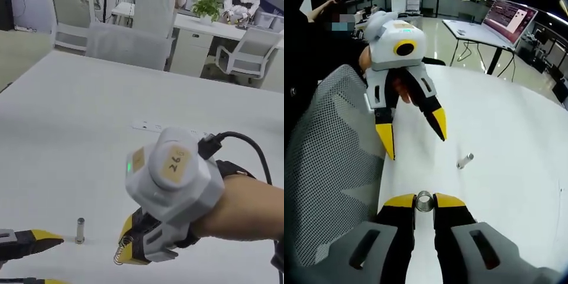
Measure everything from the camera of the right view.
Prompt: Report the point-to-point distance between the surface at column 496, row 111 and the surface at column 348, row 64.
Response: about 39.3 centimetres

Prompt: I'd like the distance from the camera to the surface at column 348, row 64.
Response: about 15.7 centimetres

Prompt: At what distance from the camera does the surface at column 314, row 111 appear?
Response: about 12.4 centimetres

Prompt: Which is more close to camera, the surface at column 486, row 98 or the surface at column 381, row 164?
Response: the surface at column 381, row 164

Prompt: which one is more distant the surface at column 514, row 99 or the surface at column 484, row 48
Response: the surface at column 484, row 48

